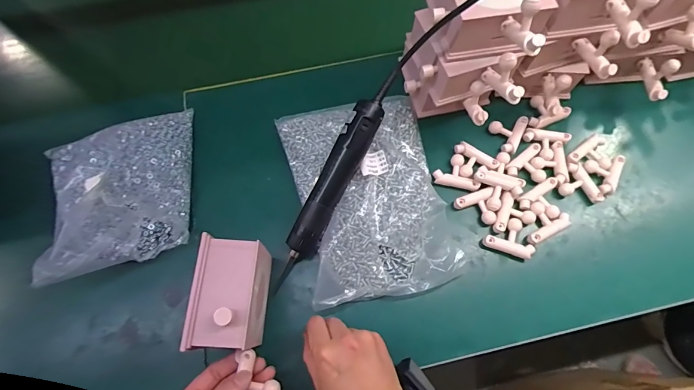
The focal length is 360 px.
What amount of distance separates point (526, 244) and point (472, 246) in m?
0.069

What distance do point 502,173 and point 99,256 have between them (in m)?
0.501

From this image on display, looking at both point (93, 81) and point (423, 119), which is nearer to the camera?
point (423, 119)

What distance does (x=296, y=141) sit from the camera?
488 millimetres

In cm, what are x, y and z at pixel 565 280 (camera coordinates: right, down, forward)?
(26.9, 10.6, 44.5)

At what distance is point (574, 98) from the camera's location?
0.527m

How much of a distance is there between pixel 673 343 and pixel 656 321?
0.209 ft

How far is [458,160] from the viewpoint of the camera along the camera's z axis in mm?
491

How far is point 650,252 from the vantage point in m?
0.460

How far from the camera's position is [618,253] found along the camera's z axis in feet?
1.499

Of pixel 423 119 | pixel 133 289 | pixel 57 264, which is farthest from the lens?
pixel 423 119

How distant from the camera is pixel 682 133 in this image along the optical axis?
51.4 cm

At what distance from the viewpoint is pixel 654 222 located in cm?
47.3

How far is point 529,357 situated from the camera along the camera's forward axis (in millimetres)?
1051

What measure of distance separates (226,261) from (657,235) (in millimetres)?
531

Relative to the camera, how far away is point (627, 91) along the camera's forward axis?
52.7 centimetres

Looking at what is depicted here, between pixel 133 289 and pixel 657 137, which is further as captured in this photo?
pixel 657 137

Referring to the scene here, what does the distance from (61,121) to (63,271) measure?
28.1cm

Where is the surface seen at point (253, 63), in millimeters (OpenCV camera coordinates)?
(-271, -381, 1050)

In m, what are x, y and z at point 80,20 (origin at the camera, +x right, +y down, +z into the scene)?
(-0.377, -0.247, 0.512)

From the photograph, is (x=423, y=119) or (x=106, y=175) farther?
(x=423, y=119)

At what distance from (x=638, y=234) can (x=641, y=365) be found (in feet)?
2.751

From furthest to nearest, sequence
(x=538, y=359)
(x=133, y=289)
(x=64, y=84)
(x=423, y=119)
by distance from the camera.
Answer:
(x=538, y=359), (x=64, y=84), (x=423, y=119), (x=133, y=289)
